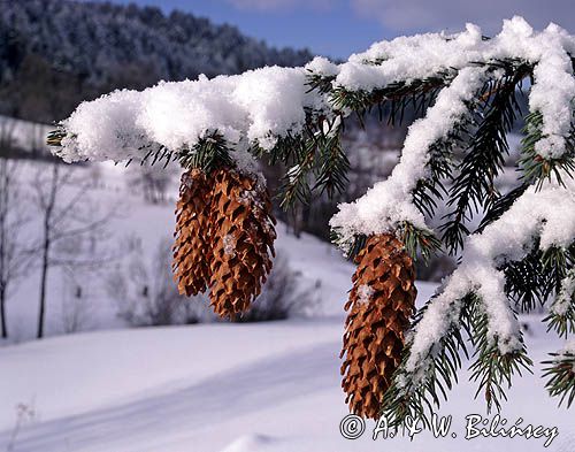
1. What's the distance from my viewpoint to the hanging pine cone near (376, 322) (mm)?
About 487 mm.
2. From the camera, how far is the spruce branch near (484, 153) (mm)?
About 554 mm.
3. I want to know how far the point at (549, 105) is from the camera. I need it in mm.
About 470 mm.
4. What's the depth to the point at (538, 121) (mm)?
About 470 mm.
